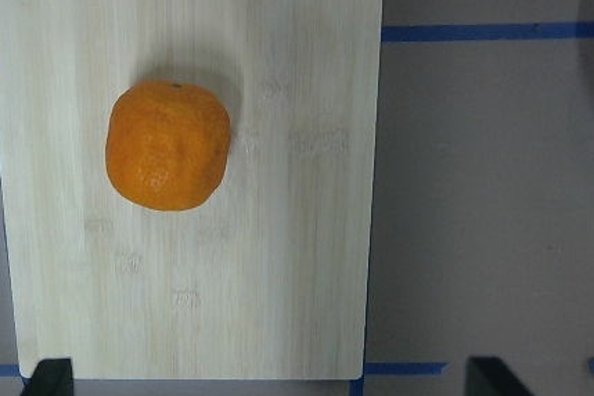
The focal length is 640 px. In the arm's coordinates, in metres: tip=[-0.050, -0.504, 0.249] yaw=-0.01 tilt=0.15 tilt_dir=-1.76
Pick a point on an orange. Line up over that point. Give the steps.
Orange: at (171, 146)
Where the gripper would land: (244, 131)
Error right in the picture ≈ -0.041 m
Error up in the picture ≈ 0.008 m, after correcting for the viewing angle (in raw pixels, the point is below the landing spot)
Picture right, in the arm's axes = (cos(yaw), sin(yaw)) = (cos(-0.01), sin(-0.01)) = (1.000, -0.010)
Picture up, in the arm's axes = (-sin(yaw), cos(yaw)) = (0.010, 1.000)
Move = error right × picture right + error up × picture up = -0.041 × (1.000, -0.010) + 0.008 × (0.010, 1.000) = (-0.041, 0.008) m
Target = tip + move = (-0.050, -0.504) + (-0.041, 0.008) = (-0.091, -0.496) m
Distance to move = √((-0.041)² + 0.008²) = 0.042 m
Lined up before the move (within 0.02 m)? 0.042 ≥ 0.02, so no
